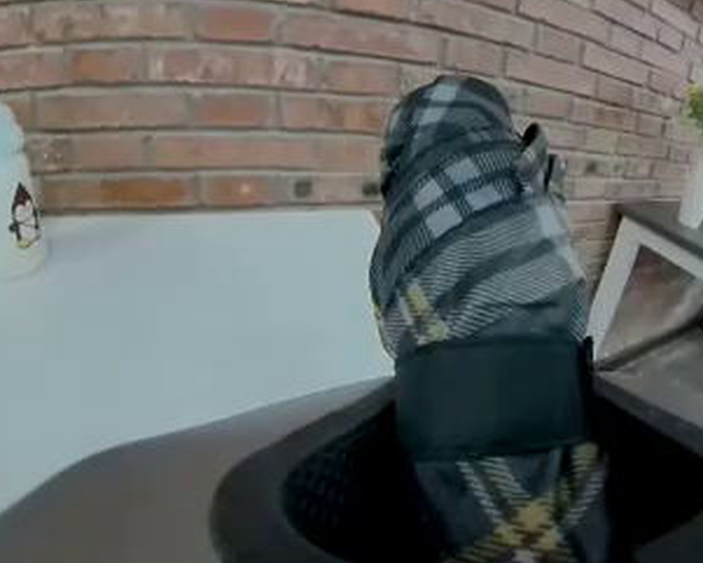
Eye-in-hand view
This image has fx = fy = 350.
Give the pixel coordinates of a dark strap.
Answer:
x=493, y=395
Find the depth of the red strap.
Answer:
The camera can't see the red strap from here.
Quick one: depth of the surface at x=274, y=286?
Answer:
Roughly 0.456 meters from the viewpoint.
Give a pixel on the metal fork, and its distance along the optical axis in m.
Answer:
I don't see a metal fork.
